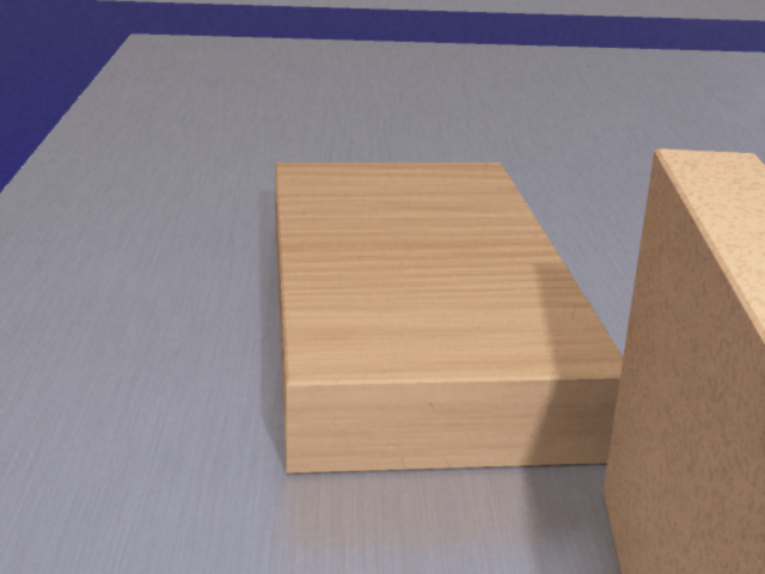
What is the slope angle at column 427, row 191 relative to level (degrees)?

roughly 0°

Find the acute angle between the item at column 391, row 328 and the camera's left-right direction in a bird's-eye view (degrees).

roughly 84°

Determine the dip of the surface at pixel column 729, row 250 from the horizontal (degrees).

roughly 0°

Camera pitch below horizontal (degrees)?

roughly 25°

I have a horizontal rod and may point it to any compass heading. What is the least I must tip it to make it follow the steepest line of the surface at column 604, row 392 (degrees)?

roughly 90°

